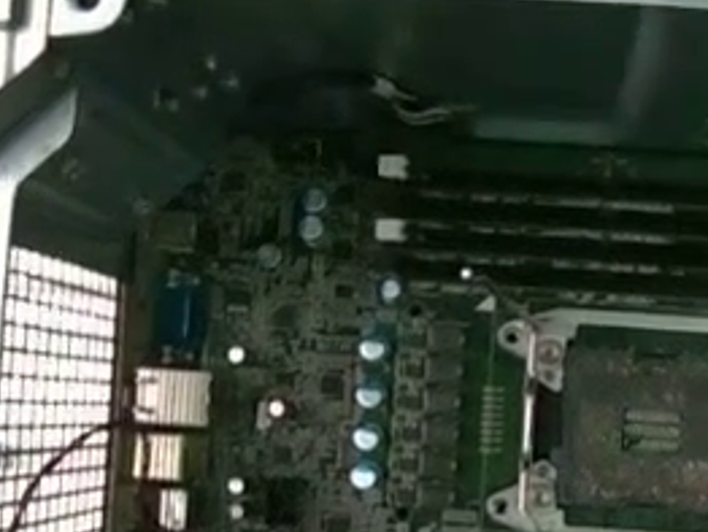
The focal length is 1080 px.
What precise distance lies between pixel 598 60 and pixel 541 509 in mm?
153

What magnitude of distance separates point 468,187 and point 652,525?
0.409ft

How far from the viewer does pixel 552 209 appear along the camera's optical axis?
1.146 feet

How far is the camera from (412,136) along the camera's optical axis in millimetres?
348

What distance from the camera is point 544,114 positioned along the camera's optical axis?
0.318 metres

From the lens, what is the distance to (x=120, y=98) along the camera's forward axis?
258mm

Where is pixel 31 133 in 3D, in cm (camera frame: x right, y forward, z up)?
(-6.5, 23.6, 2.6)

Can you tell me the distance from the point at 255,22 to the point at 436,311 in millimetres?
132

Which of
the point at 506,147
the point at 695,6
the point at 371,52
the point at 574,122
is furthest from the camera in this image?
the point at 506,147

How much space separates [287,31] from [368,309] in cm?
12.4

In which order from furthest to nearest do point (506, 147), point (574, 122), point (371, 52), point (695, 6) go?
point (506, 147), point (574, 122), point (371, 52), point (695, 6)

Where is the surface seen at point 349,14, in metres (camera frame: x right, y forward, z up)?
(0.000, 0.235, 0.052)

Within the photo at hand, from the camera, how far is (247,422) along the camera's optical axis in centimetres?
35.7

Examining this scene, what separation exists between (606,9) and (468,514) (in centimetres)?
18.6

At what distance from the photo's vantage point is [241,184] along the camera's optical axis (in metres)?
0.369

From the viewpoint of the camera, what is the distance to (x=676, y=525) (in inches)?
13.00

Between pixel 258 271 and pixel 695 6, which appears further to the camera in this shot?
pixel 258 271

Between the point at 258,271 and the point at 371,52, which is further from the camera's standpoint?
the point at 258,271

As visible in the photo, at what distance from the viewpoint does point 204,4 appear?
234mm

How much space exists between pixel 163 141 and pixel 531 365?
0.132 metres

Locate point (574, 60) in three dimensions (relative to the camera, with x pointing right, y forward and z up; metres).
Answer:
(0.052, 0.254, 0.048)

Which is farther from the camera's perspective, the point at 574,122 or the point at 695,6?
the point at 574,122

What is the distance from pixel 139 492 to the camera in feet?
1.119
